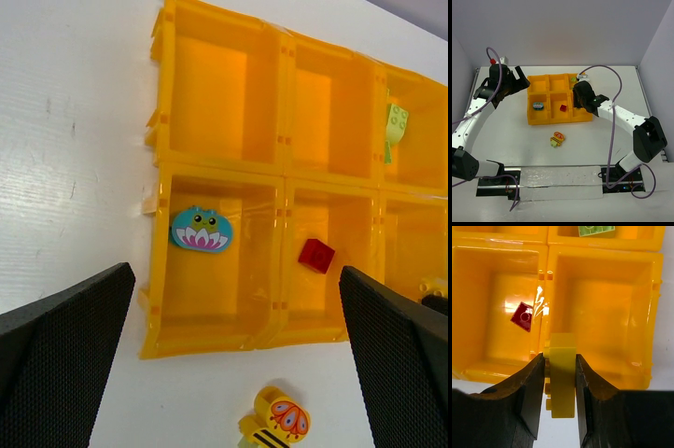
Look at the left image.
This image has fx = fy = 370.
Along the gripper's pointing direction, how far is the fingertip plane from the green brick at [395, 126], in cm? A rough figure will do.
34
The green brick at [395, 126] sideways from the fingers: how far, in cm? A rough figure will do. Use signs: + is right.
20
